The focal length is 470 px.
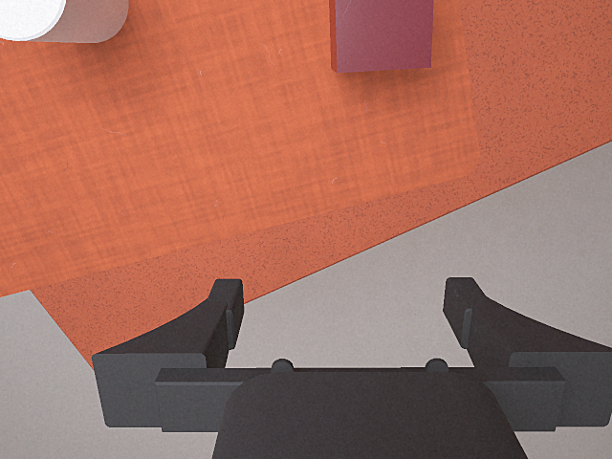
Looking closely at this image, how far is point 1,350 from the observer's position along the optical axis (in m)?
1.167

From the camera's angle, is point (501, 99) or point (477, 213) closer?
point (501, 99)

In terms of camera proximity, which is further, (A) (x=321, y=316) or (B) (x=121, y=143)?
(A) (x=321, y=316)

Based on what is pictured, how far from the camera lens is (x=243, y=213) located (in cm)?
32.3

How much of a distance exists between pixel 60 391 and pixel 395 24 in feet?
4.266

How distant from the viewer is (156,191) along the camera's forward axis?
0.317 m

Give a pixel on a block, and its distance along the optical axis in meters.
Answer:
[381, 34], 0.238 meters

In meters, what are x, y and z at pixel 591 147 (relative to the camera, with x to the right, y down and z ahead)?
(0.189, -0.054, 0.311)

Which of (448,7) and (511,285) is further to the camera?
(511,285)

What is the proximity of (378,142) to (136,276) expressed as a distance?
196 mm

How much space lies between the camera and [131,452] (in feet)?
4.237

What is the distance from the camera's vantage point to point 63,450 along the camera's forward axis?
4.218 ft

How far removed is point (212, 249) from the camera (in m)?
0.333

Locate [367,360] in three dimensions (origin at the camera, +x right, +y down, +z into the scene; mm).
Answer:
(157, 332, 1193)

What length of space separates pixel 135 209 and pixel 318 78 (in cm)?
15.1

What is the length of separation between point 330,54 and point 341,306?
35.46 inches

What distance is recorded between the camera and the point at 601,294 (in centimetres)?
113.4

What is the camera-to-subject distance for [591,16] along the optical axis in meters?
0.283
